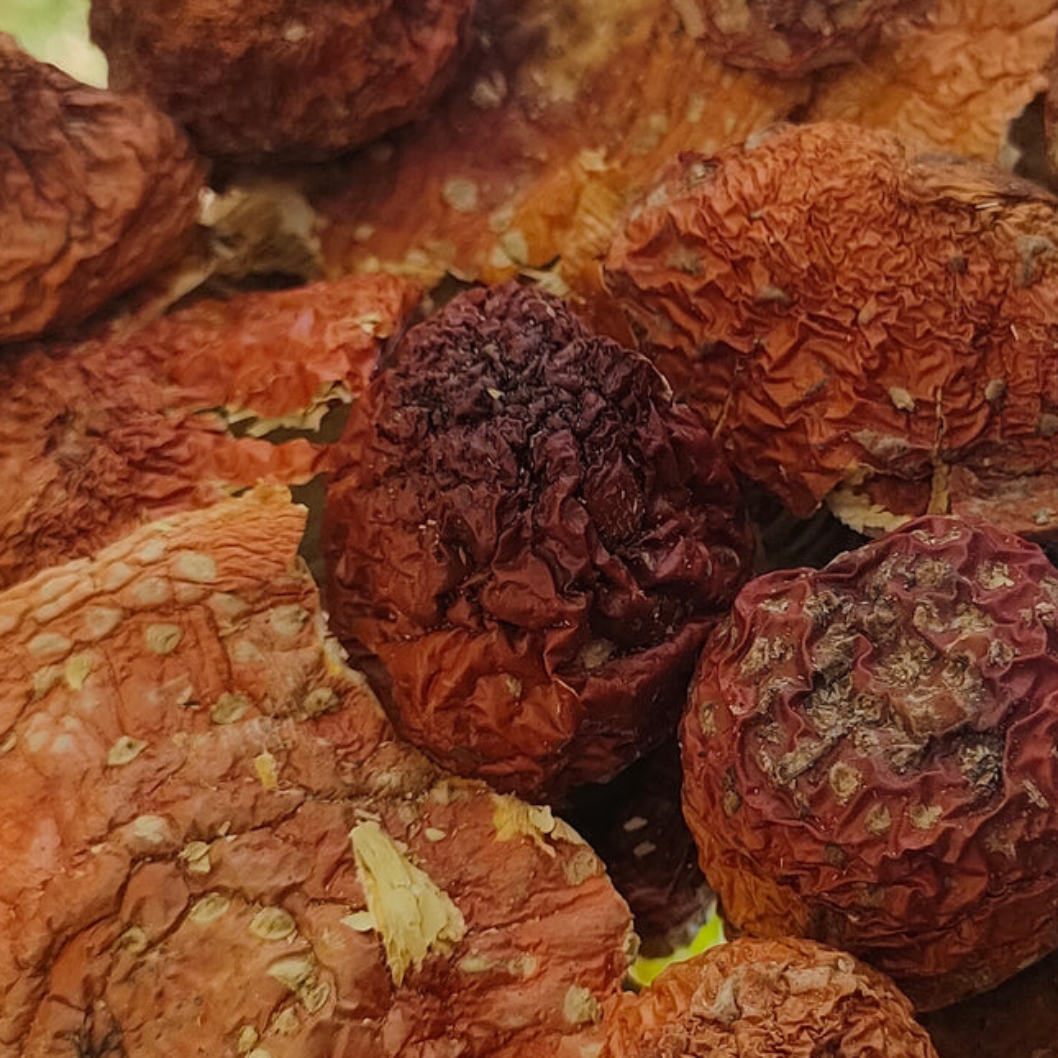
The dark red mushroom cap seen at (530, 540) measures 1.4 inches across.
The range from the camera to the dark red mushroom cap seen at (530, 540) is 6.2 inches.
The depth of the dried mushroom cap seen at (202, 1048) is 6.2 inches.
